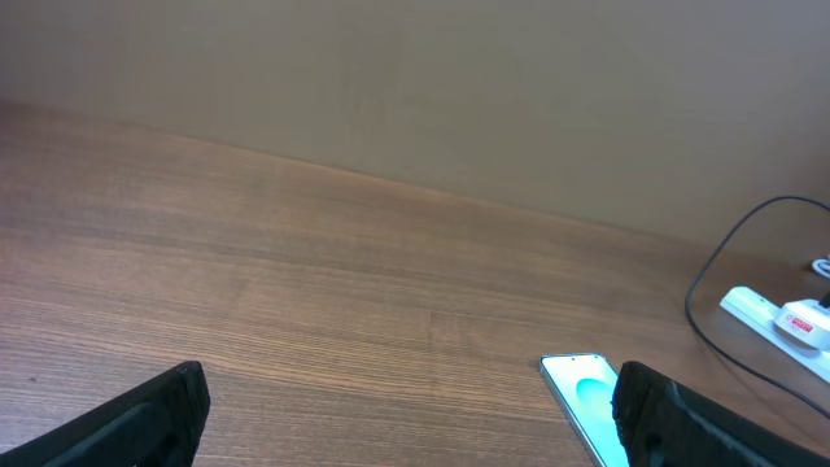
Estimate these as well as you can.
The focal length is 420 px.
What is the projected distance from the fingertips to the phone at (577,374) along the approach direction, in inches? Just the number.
7.6
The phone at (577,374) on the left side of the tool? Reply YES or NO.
NO
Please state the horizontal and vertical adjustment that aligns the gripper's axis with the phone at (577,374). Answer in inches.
right 5.4 / down 7.4
